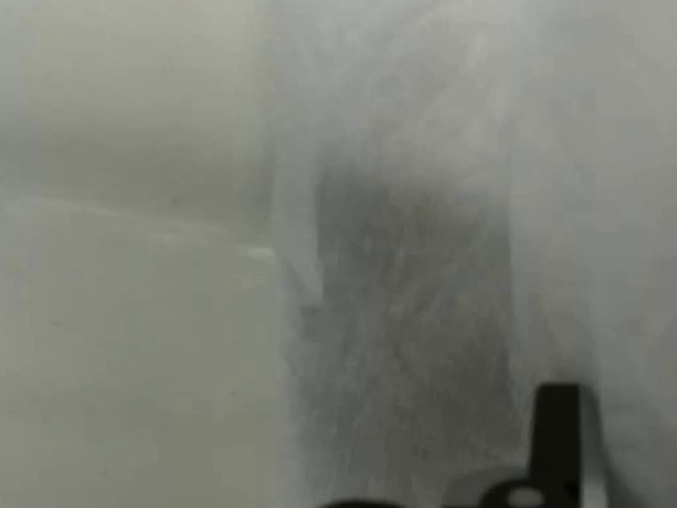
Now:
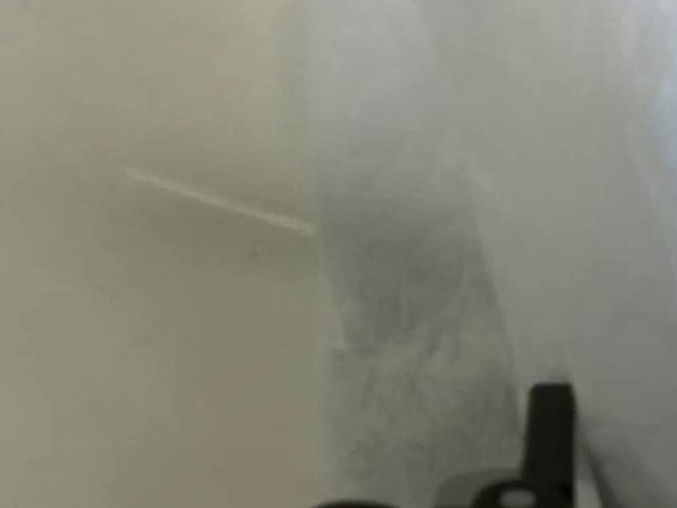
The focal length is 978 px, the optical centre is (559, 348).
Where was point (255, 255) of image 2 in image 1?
[177, 220]
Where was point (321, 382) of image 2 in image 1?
[271, 350]
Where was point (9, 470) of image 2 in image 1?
out of view
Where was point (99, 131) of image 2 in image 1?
out of view
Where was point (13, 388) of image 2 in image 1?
out of view
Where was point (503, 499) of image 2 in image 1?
on the gripper
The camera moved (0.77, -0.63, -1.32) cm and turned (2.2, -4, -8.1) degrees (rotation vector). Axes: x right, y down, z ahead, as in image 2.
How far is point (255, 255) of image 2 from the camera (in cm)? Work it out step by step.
Match in image 1: (177, 220)
Lens distortion: small
Corrected for the turn = (177, 220) rotated by (-2.2, 4, 8.1) degrees = (274, 214)
Shift in y = 214 - 255 = -41 px
Pixels from centre = 214 - 348 = -134 px
Depth = (focal length * move down - pixels from centre * move ahead) / shift = (978 * (-0.63) - (-134) * (-1.32)) / (-41) = (-616.14 - 176.88) / (-41) = -793.02 / (-41) = 19.3 cm
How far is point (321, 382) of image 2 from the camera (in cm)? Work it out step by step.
Match in image 1: (271, 350)
Lens distortion: small
Corrected for the turn = (271, 350) rotated by (-2.2, 4, 8.1) degrees = (344, 352)
Shift in y = 352 - 382 = -30 px
Pixels from centre = 352 - 348 = 4 px
Depth = (focal length * move down - pixels from centre * move ahead) / shift = (978 * (-0.63) - 4 * (-1.32)) / (-30) = (-616.14 - (-5.28)) / (-30) = -610.86 / (-30) = 20.4 cm
